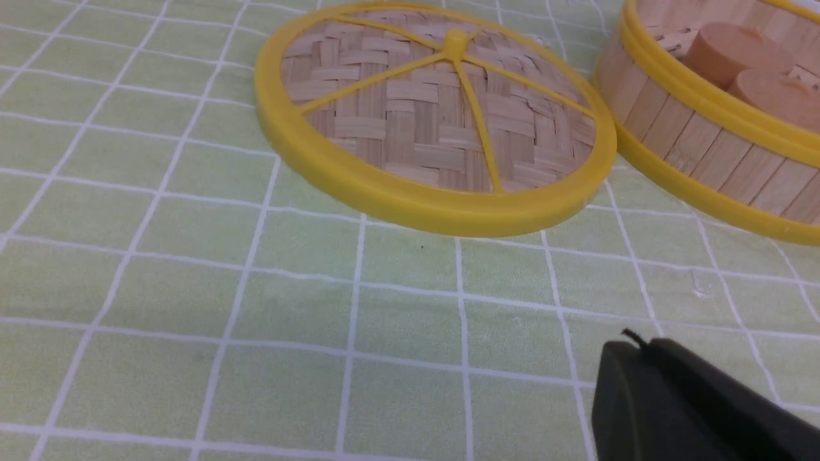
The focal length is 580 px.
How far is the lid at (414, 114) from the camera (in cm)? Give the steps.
True size ≈ 20.8 cm
Opposite edges: (255, 66), (608, 173)
Size in the image = √((608 − 255)² + (173 − 66)²) = 369 px
Depth = focal length × true size / size in the image = 580 × 20.8 / 369 = 32.7 cm
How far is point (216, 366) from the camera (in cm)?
21.5
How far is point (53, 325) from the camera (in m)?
0.214
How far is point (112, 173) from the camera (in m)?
0.272
